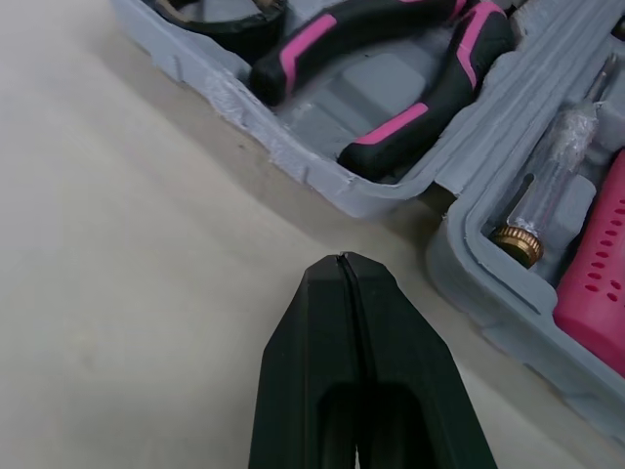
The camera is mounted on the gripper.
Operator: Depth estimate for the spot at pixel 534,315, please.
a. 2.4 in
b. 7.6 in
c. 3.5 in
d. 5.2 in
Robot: c
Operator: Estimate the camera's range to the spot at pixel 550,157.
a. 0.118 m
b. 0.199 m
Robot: a
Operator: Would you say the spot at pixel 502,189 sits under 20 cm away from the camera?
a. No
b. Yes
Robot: b
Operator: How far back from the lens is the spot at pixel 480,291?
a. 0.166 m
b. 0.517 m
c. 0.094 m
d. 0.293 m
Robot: c
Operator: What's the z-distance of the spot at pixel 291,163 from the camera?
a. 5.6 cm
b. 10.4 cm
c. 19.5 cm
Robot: b
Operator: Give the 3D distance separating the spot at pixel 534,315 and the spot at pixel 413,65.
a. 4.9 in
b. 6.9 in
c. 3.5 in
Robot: c
